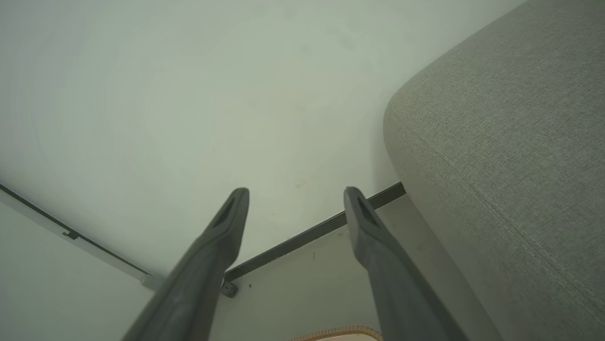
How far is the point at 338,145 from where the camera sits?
0.592 meters

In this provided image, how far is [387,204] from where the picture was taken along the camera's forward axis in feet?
2.271

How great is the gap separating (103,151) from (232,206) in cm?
67.4

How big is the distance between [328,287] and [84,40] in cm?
76.2

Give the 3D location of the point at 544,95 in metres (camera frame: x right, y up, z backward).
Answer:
(0.230, 0.072, -0.218)

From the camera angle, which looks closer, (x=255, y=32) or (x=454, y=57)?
(x=454, y=57)

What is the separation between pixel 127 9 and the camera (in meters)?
0.430

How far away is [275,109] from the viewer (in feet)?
1.769

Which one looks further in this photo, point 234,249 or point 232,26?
point 232,26

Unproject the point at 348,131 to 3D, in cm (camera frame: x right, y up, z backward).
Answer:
(10.8, 9.2, -57.2)

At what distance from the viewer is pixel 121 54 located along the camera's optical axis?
1.543 ft

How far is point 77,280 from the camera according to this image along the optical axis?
0.646 meters

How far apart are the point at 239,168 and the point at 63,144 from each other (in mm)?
423

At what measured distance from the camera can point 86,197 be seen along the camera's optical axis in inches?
25.93

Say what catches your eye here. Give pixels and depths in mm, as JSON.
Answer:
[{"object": "seat", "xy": [520, 140], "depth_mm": 210}]

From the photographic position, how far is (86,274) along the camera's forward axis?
673 millimetres

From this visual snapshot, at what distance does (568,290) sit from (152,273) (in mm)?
1041

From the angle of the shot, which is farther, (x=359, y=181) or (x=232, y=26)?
(x=359, y=181)
